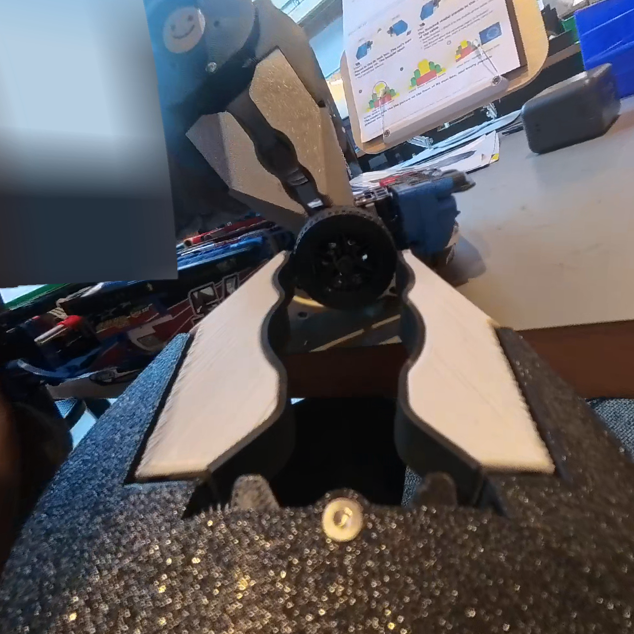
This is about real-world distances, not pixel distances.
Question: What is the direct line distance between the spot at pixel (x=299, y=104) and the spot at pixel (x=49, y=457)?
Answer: 22.6 centimetres

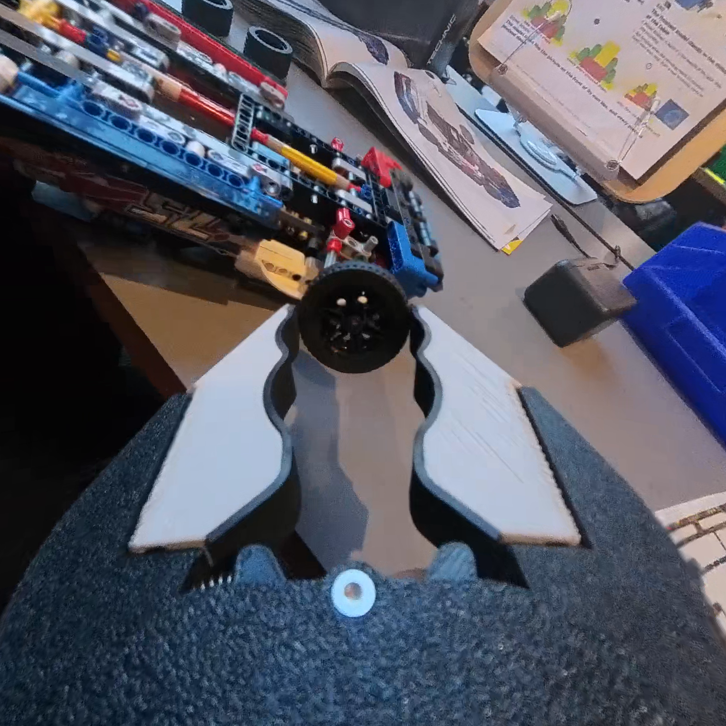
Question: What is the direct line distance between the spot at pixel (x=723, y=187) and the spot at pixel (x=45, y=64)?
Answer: 184.1 centimetres

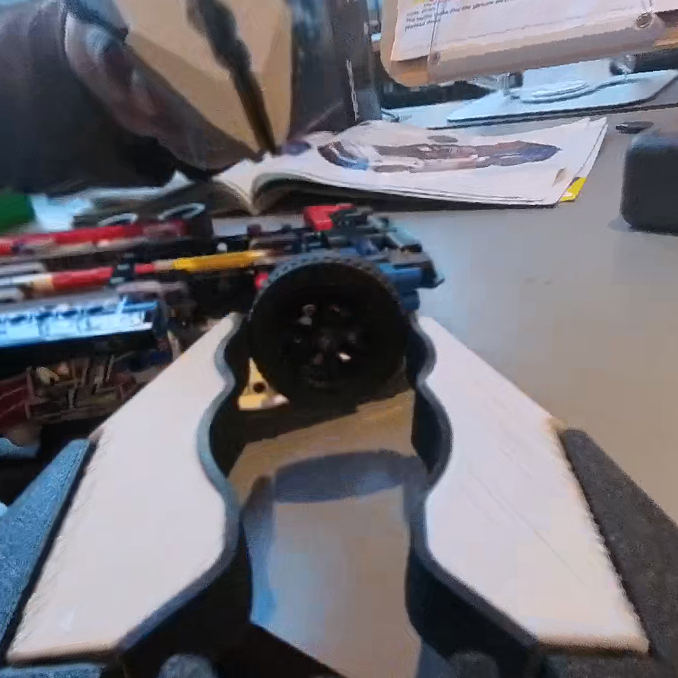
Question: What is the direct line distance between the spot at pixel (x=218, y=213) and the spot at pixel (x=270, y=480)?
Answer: 38.0 centimetres

